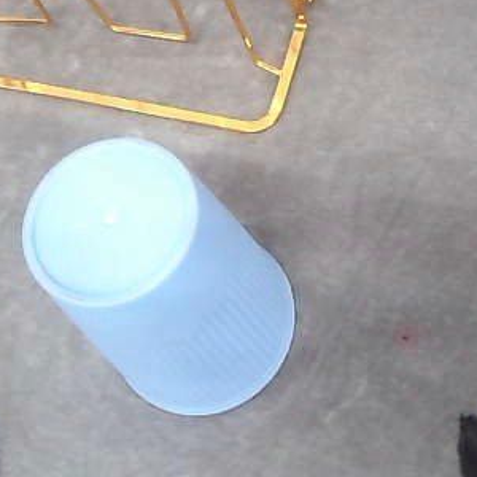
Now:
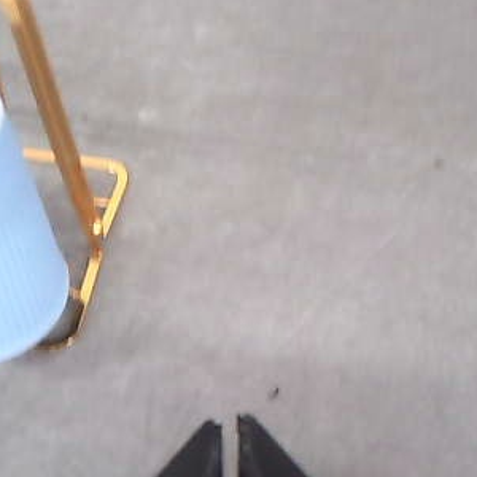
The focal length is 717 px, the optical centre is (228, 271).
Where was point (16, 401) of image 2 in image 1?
[216, 184]
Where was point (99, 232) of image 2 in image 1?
out of view
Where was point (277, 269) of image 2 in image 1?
out of view
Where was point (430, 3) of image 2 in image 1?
out of view
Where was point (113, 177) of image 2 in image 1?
out of view
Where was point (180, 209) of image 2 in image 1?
out of view
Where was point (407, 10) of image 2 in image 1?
out of view
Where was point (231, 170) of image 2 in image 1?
out of view
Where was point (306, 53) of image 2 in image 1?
out of view
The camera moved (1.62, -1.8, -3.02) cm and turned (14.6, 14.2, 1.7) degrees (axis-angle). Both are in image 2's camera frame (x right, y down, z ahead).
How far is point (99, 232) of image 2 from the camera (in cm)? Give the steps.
In image 1: out of view, so can't triangulate
Estimated depth ≈ 38.8 cm
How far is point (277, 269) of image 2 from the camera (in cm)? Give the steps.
In image 1: out of view, so can't triangulate
Estimated depth ≈ 39.4 cm
